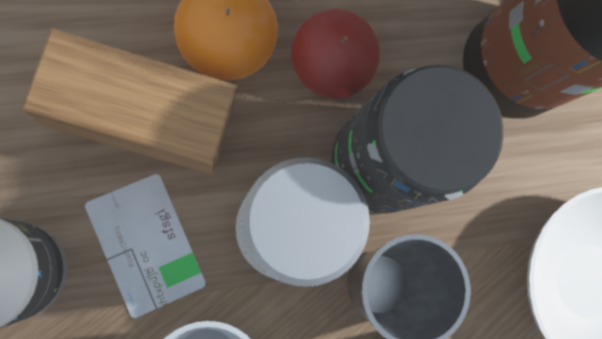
Of the pair the can at pixel 303,223 and the cup at pixel 411,290, the one farther out is the cup.
Judging by eye, the surface at 354,67 is 0.485m from the camera.
The surface at 577,17 has a depth from the camera of 0.385m.
The distance between the lens and the surface at 521,39 is 0.449m.
